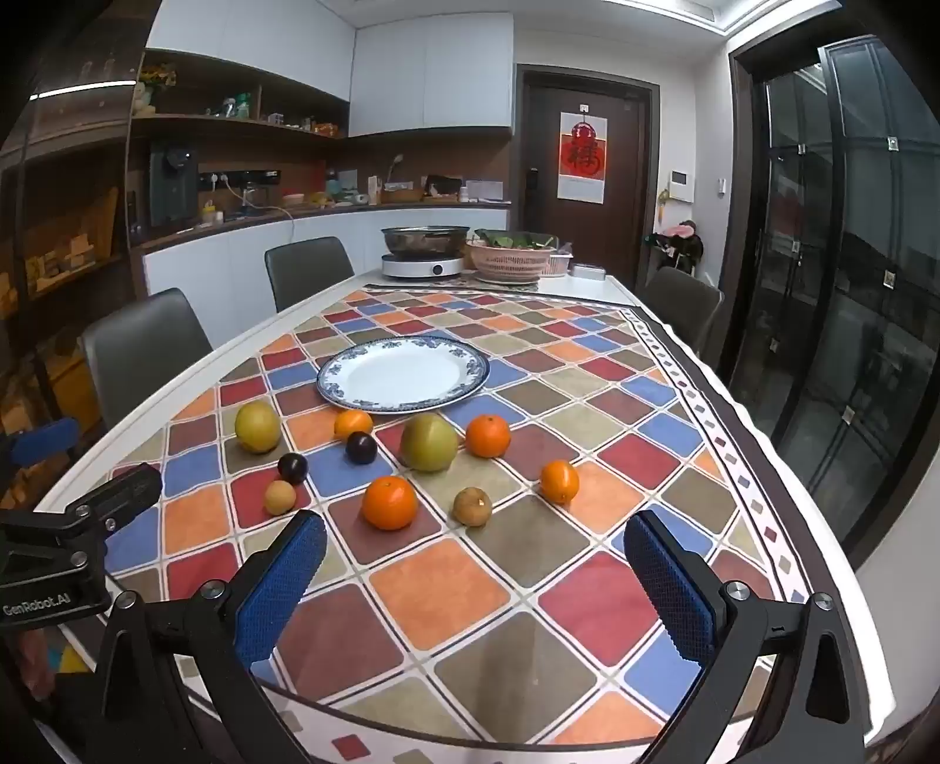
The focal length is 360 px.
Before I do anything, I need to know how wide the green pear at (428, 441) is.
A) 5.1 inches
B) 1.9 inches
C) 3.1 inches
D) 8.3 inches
B
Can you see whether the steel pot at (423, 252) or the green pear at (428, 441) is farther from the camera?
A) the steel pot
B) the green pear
A
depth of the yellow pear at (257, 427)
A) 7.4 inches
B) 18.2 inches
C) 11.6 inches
C
